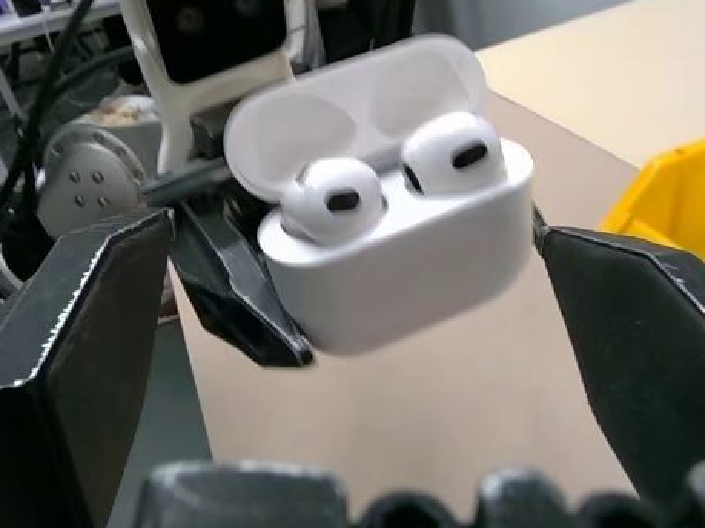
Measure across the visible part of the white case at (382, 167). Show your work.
Real size: about 5.3 cm
Edges: (343, 63), (440, 320)
Size in pixels = sqrt((440 - 343)^2 + (320 - 63)^2) = 275 px
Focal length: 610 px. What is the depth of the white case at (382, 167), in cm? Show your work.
Distance = focal length * real size / size in pixels = 610 * 5.3 / 275 = 11.8 cm
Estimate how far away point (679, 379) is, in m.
0.069
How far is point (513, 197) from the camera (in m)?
0.108
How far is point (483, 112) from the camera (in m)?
0.121
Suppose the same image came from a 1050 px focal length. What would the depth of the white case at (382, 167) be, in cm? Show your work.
Distance = focal length * real size / size in pixels = 1050 * 5.3 / 275 = 20.2 cm
